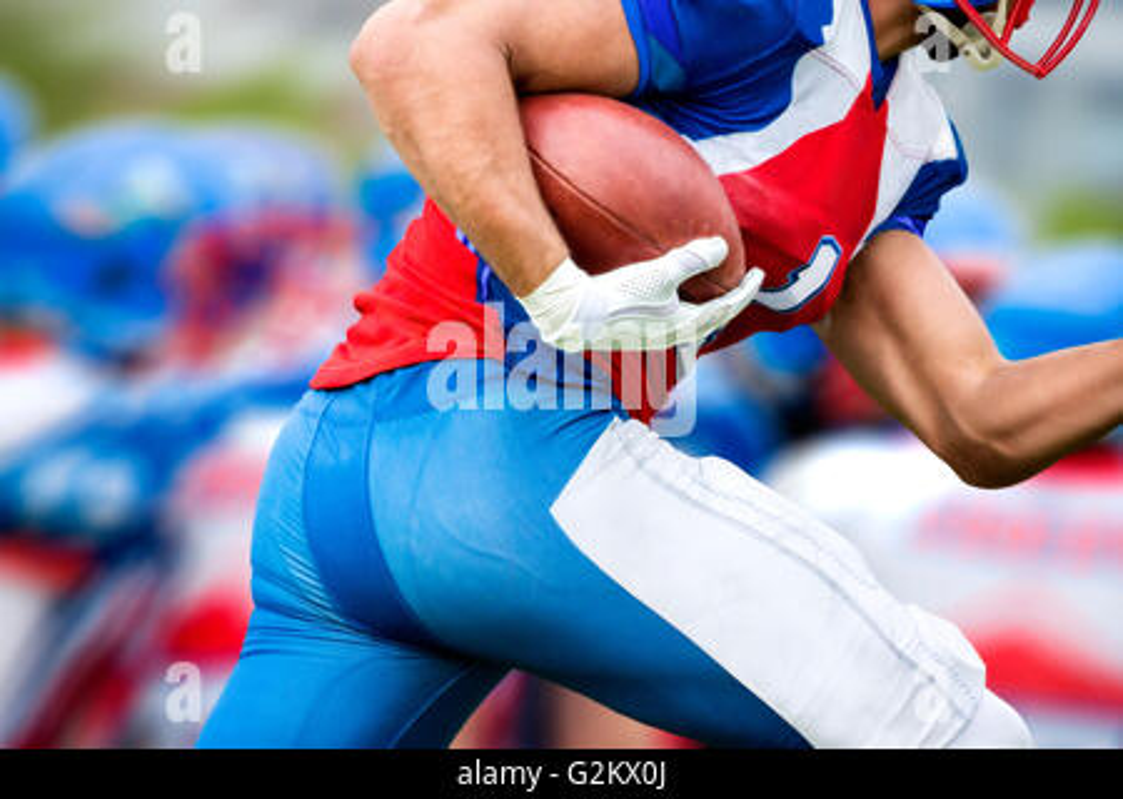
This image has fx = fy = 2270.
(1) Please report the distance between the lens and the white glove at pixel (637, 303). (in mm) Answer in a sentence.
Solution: The white glove at pixel (637, 303) appears at a camera distance of 1764 mm.
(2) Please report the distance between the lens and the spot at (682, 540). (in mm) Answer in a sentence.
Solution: The spot at (682, 540) appears at a camera distance of 1776 mm.
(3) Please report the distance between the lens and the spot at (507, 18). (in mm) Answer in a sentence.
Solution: The spot at (507, 18) appears at a camera distance of 1745 mm.
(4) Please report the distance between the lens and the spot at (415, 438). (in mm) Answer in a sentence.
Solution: The spot at (415, 438) appears at a camera distance of 1818 mm.
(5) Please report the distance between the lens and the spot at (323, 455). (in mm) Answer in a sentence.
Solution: The spot at (323, 455) appears at a camera distance of 1874 mm.
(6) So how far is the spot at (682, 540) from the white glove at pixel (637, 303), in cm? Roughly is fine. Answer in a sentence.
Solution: Measured in 3D, the distance from the spot at (682, 540) to the white glove at pixel (637, 303) is 19 cm.
